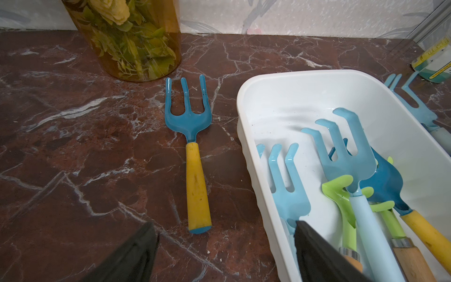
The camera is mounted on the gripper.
Question: is the yellow handle located at (198, 188) on the gripper's right side
True or false?
Answer: False

Question: how far is the yellow handle located at (198, 188) in front of gripper along the direction its pointing
Reply in plain English.
Answer: Still 0.077 metres.

